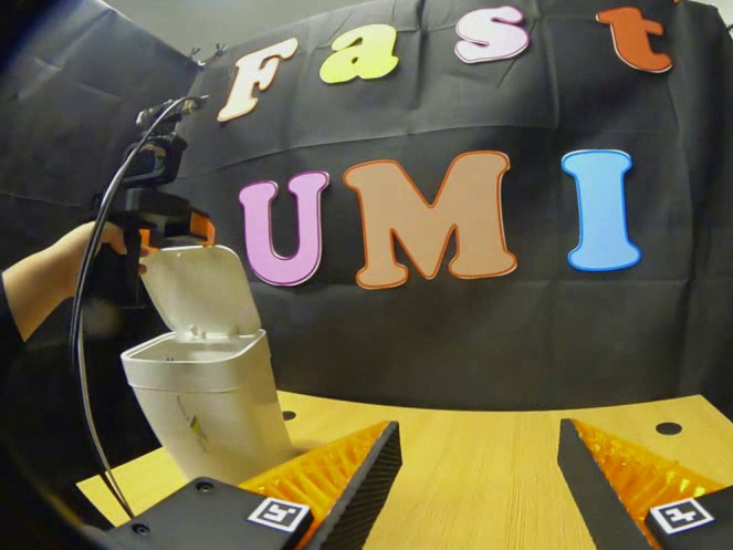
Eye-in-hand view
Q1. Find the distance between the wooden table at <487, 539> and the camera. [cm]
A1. I'd say 32 cm.

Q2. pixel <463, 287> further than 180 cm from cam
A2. no

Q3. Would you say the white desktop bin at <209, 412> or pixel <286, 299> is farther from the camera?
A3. Pixel <286, 299> lies farther out.

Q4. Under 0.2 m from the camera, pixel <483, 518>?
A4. no

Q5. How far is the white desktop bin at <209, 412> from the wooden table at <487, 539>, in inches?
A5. Best guess: 15 in.

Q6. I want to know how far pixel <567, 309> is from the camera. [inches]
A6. 25 in or so.

